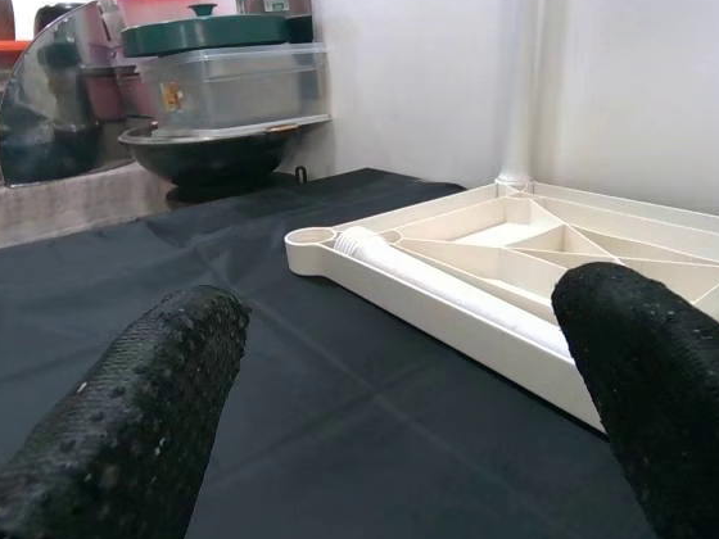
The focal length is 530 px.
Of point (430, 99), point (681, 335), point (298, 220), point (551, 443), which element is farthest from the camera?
point (430, 99)

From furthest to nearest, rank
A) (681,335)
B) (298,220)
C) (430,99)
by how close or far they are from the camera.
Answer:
(430,99) > (298,220) > (681,335)

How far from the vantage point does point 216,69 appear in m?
0.875

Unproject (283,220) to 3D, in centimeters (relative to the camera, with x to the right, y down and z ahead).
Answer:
(-10.6, -7.0, 72.0)

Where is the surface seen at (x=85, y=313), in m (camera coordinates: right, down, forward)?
(-0.256, 0.041, 0.486)

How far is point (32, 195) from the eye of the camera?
106.3 centimetres

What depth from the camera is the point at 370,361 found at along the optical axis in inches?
15.23

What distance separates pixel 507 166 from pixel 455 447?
511 millimetres

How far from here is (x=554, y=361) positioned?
321 millimetres

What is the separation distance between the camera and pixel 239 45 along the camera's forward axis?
2.949 feet

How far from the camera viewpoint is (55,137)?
43.12 inches

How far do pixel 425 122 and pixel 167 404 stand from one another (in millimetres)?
839

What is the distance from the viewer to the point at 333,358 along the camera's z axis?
393 mm

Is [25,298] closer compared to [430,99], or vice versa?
[25,298]

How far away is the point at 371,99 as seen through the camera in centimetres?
93.1

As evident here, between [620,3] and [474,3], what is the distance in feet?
0.669

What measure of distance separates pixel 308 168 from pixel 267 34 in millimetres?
302

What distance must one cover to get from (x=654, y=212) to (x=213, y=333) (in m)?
0.602

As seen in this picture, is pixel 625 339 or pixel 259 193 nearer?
pixel 625 339

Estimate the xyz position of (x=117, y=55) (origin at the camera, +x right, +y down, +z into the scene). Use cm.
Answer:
(-56.4, -49.9, 119.3)

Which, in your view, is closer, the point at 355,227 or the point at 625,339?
the point at 625,339

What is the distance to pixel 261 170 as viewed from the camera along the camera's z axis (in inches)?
40.01

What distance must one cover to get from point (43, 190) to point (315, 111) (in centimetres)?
59.0
